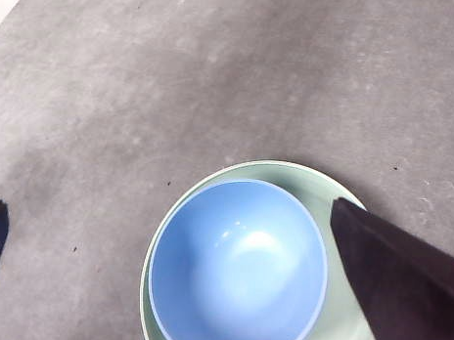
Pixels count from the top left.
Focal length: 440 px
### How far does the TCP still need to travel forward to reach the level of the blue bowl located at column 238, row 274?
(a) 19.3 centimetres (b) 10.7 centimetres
a

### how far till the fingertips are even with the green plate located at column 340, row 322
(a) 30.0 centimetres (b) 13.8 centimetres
b

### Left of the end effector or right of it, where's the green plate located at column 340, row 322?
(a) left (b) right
b

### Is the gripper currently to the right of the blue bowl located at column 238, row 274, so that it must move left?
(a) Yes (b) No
b

